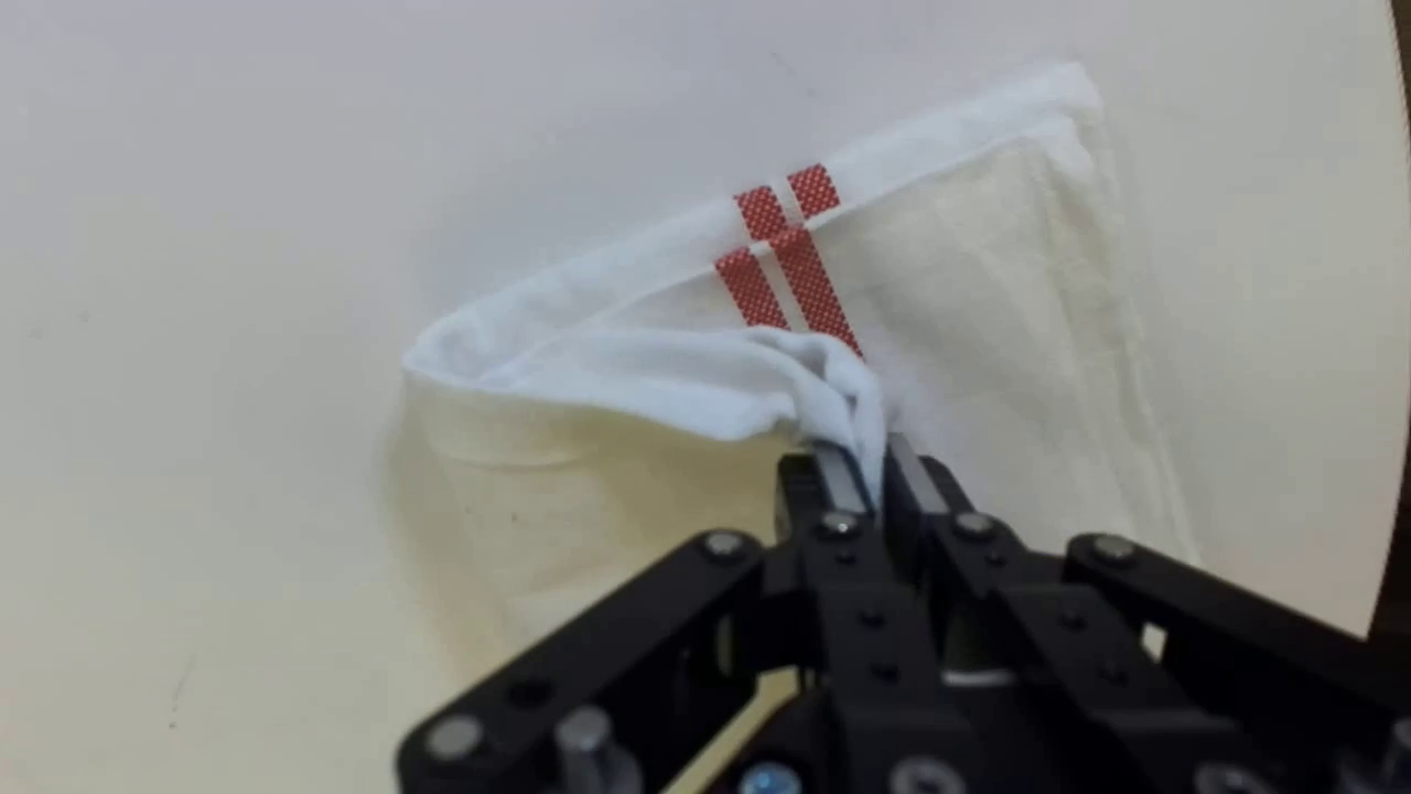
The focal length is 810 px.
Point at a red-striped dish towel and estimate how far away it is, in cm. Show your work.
Pixel: (923, 246)
Opposite edges: (438, 452), (1128, 310)
Apparent span = sqrt((1128 - 438)^2 + (452 - 310)^2) = 704 px
True span ≈ 19.5 cm
Distance = focal length * true span / apparent span = 810 * 19.5 / 704 = 22.4 cm
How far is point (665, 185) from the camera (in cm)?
21.0
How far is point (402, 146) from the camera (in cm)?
20.2
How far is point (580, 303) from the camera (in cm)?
21.3
